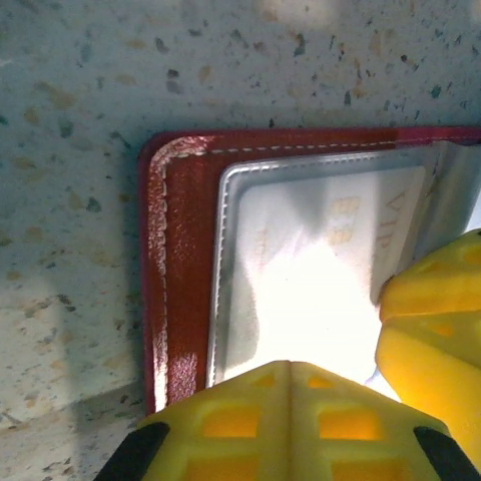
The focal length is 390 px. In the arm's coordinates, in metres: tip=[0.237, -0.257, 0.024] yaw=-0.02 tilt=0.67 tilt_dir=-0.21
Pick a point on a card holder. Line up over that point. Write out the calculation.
Card holder: at (179, 252)
Where the gripper would land: (268, 359)
Gap right in the picture ~ -0.016 m
Gap up in the picture ~ 0.040 m
Picture right, in the arm's axes = (cos(yaw), sin(yaw)) = (cos(-0.02), sin(-0.02)) = (1.000, -0.020)
Picture up, in the arm's axes = (-sin(yaw), cos(yaw)) = (0.020, 1.000)
Move = gap right * picture right + gap up * picture up = -0.016 * (1.000, -0.020) + 0.040 * (0.020, 1.000) = (-0.015, 0.040) m
Target = tip + move = (0.237, -0.257) + (-0.015, 0.040) = (0.222, -0.217) m
Distance to move = sqrt((-0.015)**2 + 0.040**2) = 0.043 m
Lined up to begin with (within 0.02 m)? 0.043 >= 0.02, so no
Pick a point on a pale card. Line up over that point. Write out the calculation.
Pale card: at (315, 252)
Where the gripper would land: (268, 359)
Gap right in the picture ~ 0.015 m
Gap up in the picture ~ 0.026 m
Picture right, in the arm's axes = (cos(yaw), sin(yaw)) = (cos(-0.02), sin(-0.02)) = (1.000, -0.020)
Picture up, in the arm's axes = (-sin(yaw), cos(yaw)) = (0.020, 1.000)
Move = gap right * picture right + gap up * picture up = 0.015 * (1.000, -0.020) + 0.026 * (0.020, 1.000) = (0.016, 0.026) m
Target = tip + move = (0.237, -0.257) + (0.016, 0.026) = (0.253, -0.231) m
Distance to move = sqrt(0.016**2 + 0.026**2) = 0.031 m
Lined up to begin with (within 0.02 m)? 0.031 >= 0.02, so no
